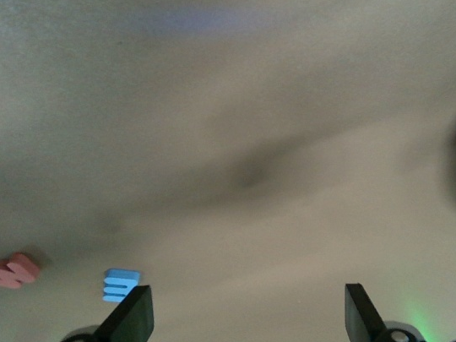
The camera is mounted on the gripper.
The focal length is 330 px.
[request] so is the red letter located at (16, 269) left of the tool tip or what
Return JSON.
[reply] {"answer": true}
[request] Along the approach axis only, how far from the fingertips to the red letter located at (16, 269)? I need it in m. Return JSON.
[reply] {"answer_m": 0.059}
